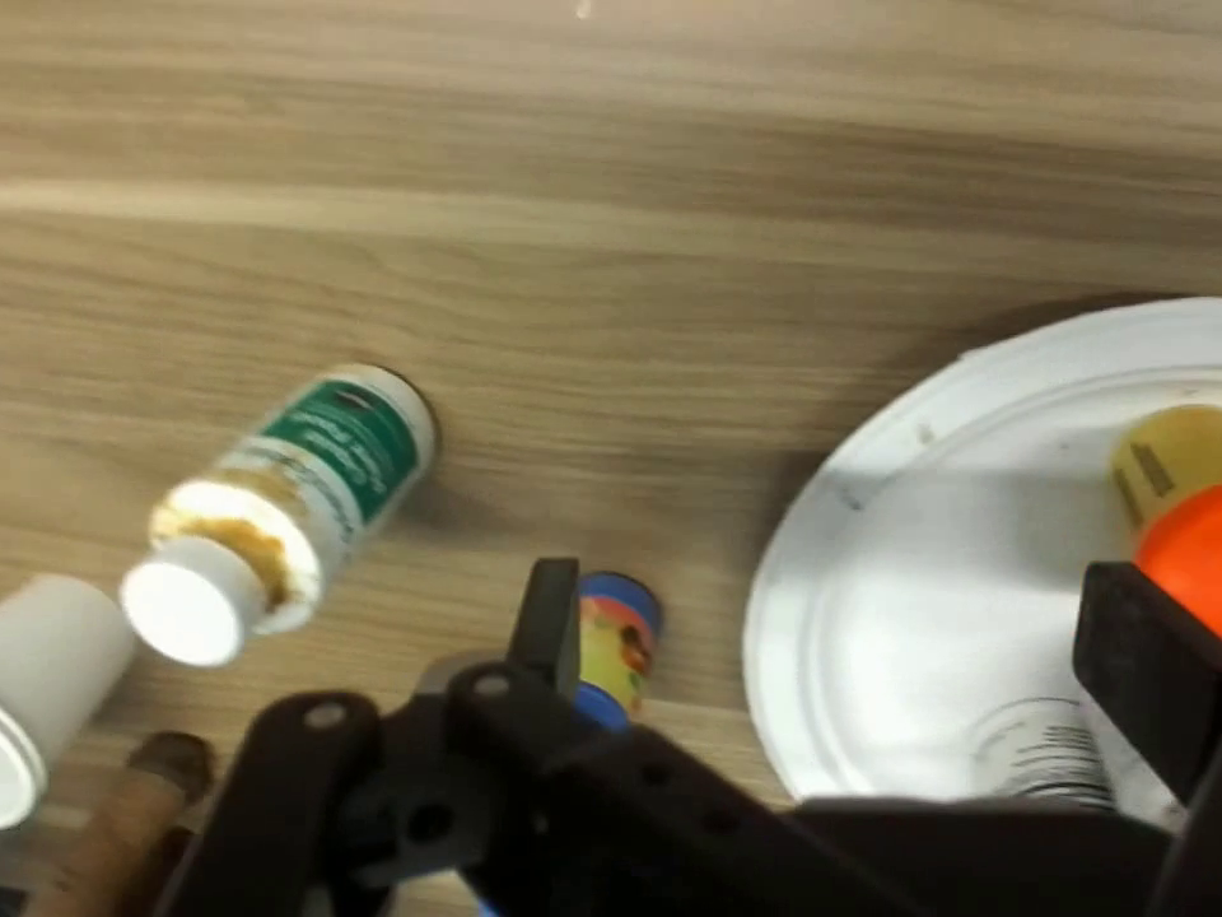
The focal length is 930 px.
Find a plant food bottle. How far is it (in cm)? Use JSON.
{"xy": [259, 526], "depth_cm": 20.9}
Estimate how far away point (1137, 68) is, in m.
0.203
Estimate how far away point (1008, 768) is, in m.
0.277
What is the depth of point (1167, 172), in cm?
21.2
